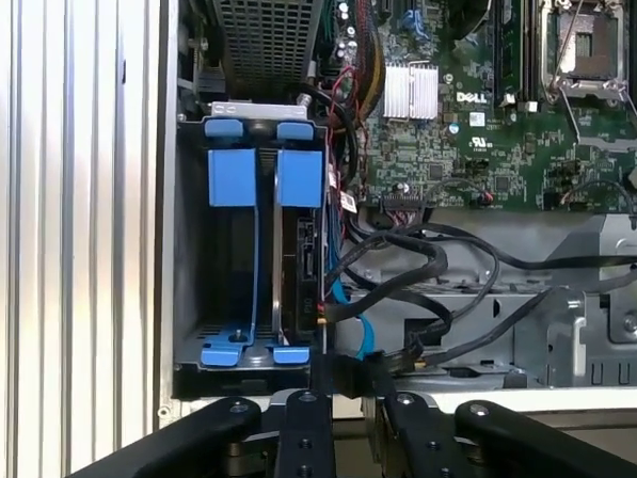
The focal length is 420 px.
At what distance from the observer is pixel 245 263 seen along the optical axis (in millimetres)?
330

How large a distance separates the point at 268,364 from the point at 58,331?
8.32 inches

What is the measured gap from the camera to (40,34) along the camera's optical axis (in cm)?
32.1

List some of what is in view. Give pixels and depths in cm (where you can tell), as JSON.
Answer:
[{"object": "silver-grey disk", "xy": [298, 280], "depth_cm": 19.9}, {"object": "thin blue disk wire", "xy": [367, 335]}, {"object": "loose black cables", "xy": [434, 265]}]

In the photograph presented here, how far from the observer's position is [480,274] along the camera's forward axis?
36.1 cm

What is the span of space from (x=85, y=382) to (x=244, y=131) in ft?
0.81

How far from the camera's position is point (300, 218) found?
0.657 ft

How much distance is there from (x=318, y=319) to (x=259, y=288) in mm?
48

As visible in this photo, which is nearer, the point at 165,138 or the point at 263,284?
the point at 165,138

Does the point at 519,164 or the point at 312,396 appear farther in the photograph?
the point at 519,164

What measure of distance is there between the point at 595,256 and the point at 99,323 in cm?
35.7

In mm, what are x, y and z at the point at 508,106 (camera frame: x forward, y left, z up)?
(353, -158, 111)

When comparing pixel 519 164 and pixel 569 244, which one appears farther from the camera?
pixel 519 164

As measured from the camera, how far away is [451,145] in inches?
13.78

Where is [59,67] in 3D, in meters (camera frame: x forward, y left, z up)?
(0.323, 0.201, 0.133)

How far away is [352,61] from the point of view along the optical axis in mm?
334

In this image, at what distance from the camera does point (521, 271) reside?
35.2 centimetres

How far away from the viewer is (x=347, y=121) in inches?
10.41
